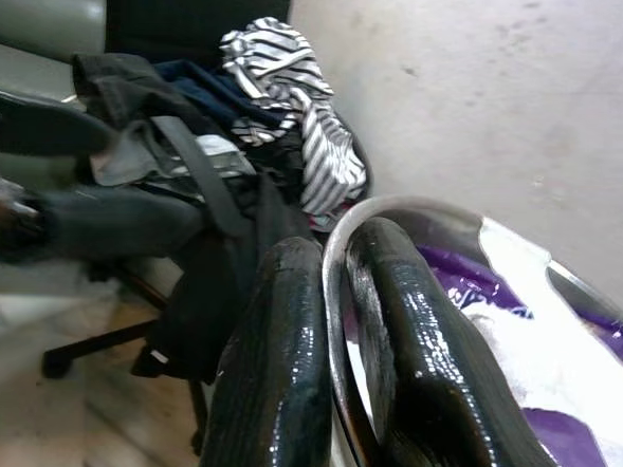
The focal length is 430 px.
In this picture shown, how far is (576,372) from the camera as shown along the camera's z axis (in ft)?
0.41

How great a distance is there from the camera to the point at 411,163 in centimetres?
91.4

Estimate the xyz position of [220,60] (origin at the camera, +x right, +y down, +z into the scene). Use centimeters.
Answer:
(-16.9, -32.1, 78.3)

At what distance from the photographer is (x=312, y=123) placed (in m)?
0.76

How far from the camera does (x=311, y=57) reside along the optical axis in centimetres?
77.7

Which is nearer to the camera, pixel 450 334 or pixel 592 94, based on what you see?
pixel 450 334

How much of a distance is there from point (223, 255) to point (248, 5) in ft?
1.73

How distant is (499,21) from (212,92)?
536 mm

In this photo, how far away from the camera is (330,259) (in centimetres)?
9.6

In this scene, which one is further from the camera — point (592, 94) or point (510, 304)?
point (592, 94)

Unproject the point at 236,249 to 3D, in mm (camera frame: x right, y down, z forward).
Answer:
(-104, 22, 595)

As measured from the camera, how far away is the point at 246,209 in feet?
2.00

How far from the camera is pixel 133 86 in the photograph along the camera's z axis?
0.55m

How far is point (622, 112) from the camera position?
0.59m

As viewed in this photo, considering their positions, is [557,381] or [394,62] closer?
[557,381]

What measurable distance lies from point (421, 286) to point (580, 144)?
694mm

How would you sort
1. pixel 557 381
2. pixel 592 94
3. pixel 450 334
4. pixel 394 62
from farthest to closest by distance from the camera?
pixel 394 62, pixel 592 94, pixel 557 381, pixel 450 334

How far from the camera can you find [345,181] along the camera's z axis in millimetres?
791

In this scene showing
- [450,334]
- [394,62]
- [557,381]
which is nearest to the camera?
[450,334]

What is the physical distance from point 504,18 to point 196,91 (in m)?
0.56

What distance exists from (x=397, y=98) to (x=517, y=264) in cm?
90.5

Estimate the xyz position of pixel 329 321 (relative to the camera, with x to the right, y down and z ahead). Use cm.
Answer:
(0.3, 1.7, 8.2)

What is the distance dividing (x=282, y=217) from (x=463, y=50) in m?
0.50
